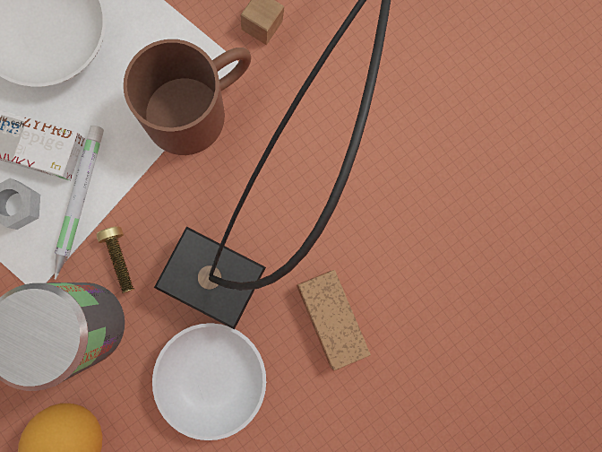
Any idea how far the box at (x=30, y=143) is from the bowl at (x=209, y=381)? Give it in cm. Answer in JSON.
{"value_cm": 26.5}
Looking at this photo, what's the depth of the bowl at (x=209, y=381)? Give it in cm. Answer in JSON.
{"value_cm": 44.1}
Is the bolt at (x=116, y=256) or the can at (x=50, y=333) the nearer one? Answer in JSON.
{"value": "can"}
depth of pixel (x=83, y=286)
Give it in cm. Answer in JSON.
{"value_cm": 39.3}
